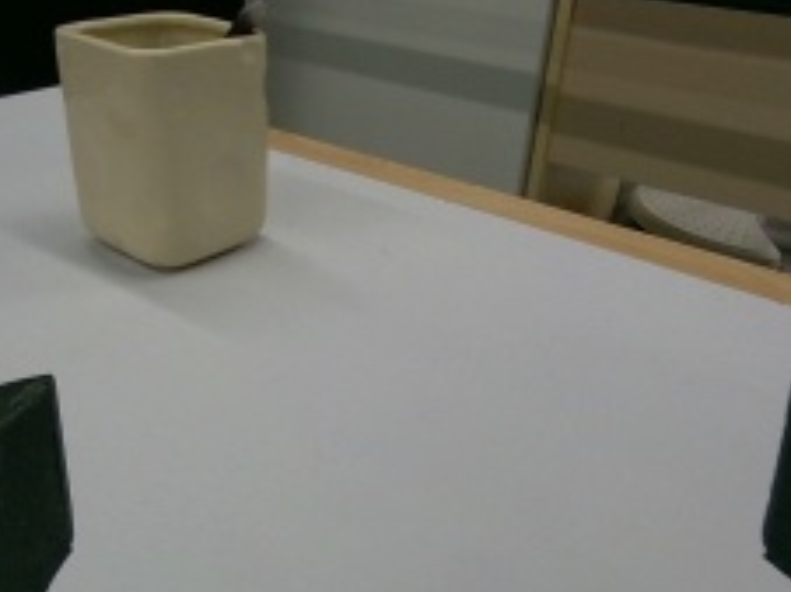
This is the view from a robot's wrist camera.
To fit around the cup seen at <166, 134>, the fingers should spread 10cm.
